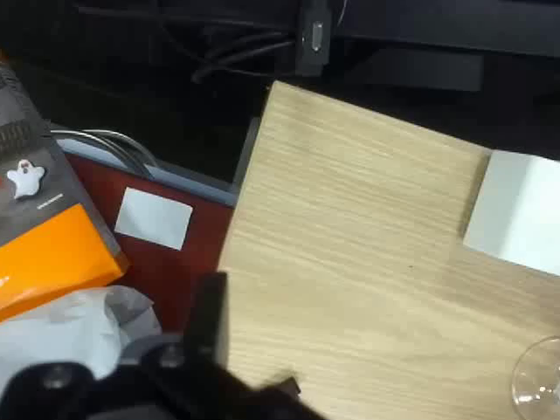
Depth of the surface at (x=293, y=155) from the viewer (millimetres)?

480

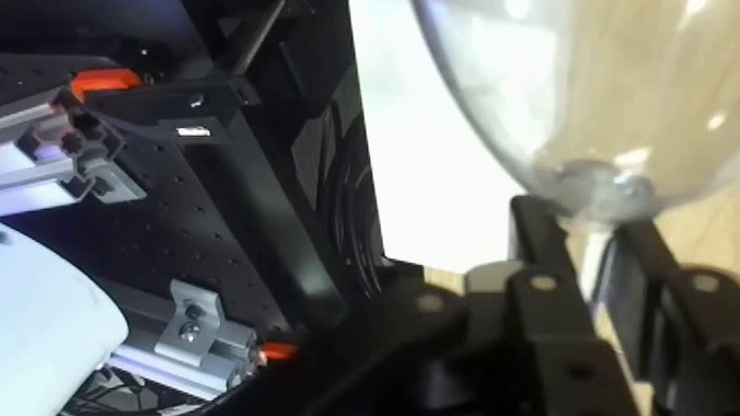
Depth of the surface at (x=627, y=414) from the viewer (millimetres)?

89

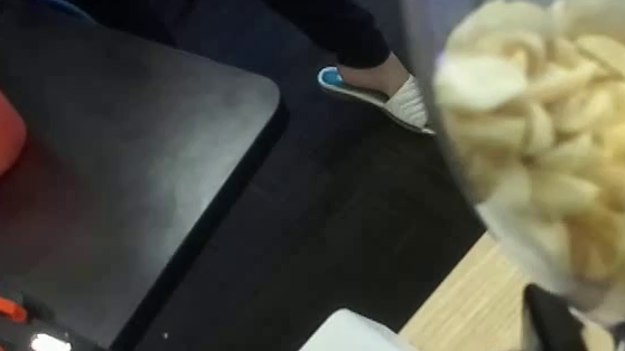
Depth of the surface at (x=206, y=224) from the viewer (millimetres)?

415

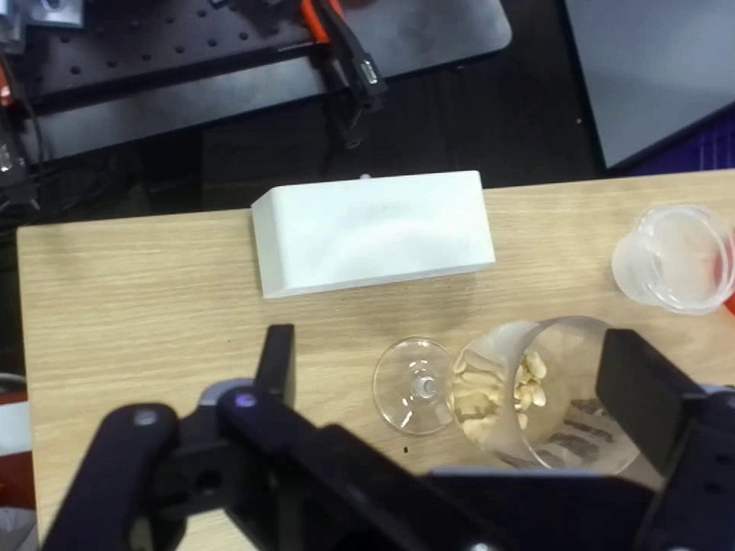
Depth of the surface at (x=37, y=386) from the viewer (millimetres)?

389

